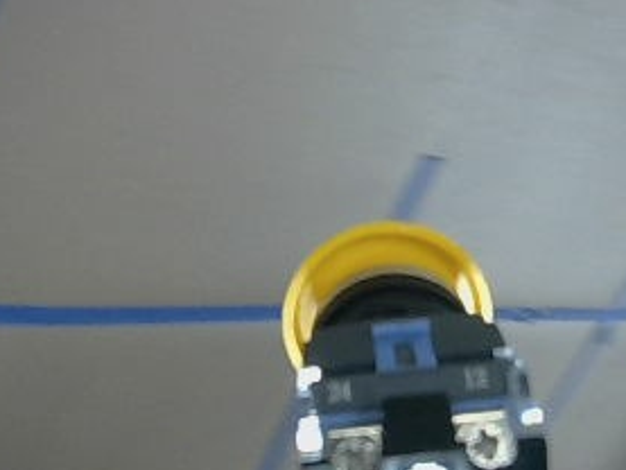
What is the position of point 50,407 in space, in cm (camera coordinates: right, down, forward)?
(-12.0, 7.9, 48.5)

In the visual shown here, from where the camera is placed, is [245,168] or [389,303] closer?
[389,303]

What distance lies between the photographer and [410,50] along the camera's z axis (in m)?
0.48

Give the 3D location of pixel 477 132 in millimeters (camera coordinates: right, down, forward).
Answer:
(85, -53, 539)

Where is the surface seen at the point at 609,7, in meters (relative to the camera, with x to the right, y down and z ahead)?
(0.153, -0.118, 0.539)

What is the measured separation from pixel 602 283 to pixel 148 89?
0.40 meters

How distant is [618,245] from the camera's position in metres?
0.69

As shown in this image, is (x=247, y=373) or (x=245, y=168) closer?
(x=245, y=168)

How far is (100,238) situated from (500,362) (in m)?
0.32

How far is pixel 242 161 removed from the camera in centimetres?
46.2

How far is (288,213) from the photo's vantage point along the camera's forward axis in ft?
1.63

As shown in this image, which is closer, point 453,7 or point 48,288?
point 48,288

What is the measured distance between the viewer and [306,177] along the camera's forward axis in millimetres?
489

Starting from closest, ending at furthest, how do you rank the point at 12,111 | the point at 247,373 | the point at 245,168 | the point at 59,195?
1. the point at 12,111
2. the point at 59,195
3. the point at 245,168
4. the point at 247,373

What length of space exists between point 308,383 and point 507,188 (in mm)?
456

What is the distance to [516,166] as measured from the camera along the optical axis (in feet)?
1.89

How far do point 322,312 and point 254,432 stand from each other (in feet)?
1.35

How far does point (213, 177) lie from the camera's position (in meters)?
0.46

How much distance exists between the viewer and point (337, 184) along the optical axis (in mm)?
504

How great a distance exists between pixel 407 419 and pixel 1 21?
0.909 feet

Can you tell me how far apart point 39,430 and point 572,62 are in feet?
1.07

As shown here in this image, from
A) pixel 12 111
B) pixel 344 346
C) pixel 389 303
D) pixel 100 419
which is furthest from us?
pixel 100 419

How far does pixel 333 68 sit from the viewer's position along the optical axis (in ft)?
1.51
